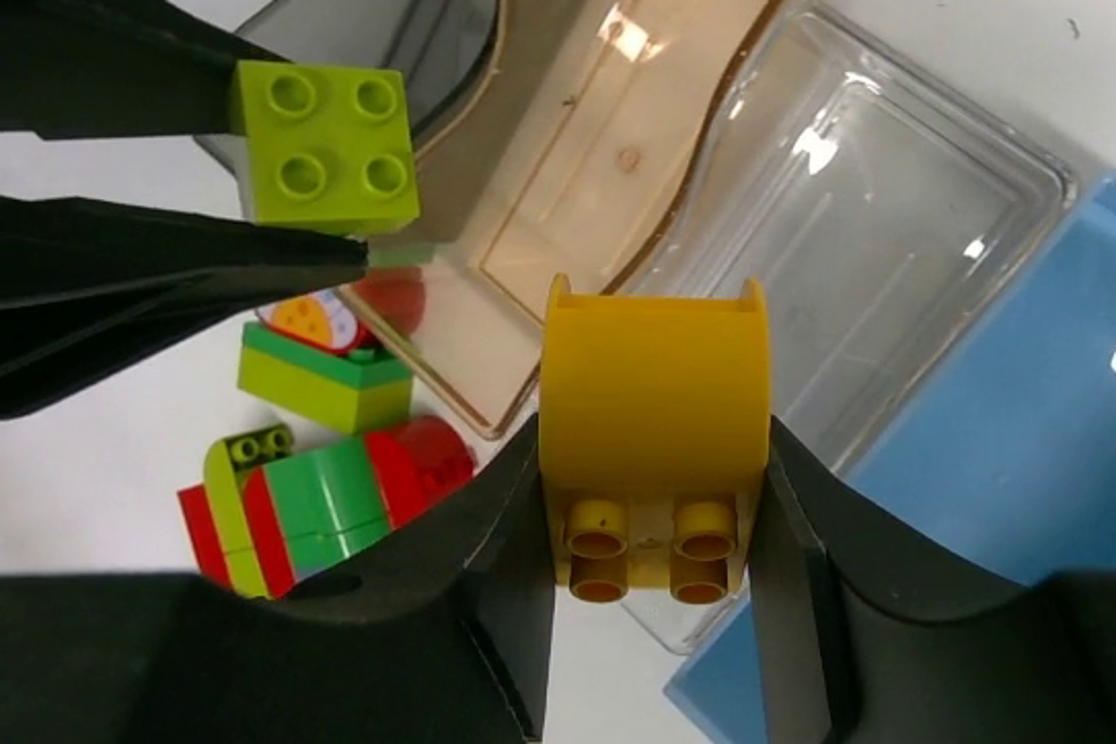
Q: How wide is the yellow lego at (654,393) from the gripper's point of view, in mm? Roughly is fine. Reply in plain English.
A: A gripper closing on the yellow lego at (654,393) needs an opening of about 32 mm.
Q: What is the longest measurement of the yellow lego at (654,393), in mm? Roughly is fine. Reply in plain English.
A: Based on the photo, the length of the yellow lego at (654,393) is estimated at 47 mm.
